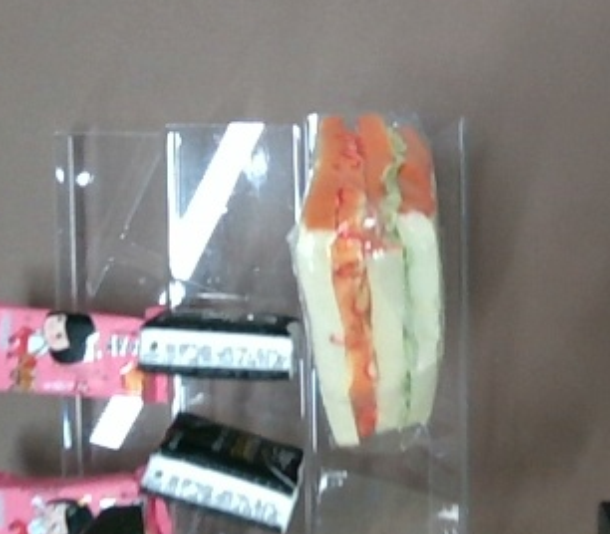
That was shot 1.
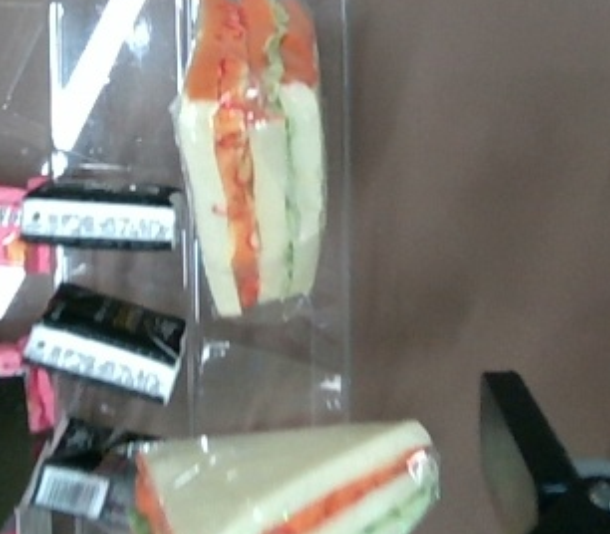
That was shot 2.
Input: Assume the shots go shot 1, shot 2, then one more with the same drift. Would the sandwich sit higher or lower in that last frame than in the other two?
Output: Higher
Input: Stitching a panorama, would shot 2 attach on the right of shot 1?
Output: Yes
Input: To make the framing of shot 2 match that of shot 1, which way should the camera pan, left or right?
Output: Left
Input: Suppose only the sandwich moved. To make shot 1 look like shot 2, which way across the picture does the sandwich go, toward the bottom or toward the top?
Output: Toward the top
